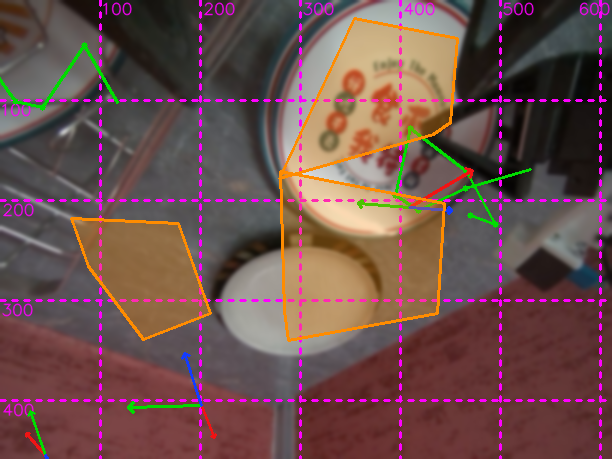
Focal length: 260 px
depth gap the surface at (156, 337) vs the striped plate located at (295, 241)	12.5 cm
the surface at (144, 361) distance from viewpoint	45.3 cm
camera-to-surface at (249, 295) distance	34.7 cm
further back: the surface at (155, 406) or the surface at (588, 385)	the surface at (155, 406)
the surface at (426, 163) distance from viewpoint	25.0 cm
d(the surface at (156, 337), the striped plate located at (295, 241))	28.6 cm
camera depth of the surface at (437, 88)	21.3 cm
